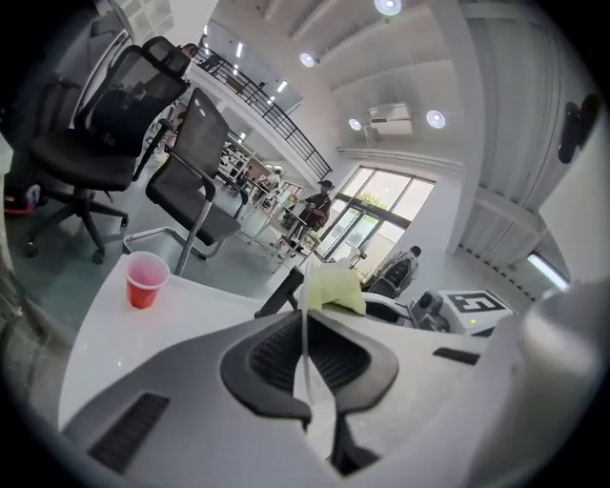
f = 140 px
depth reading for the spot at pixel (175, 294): 0.23 metres
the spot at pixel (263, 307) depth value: 0.34 metres
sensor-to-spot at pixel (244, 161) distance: 4.70 metres
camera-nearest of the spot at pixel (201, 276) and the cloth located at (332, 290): the cloth located at (332, 290)
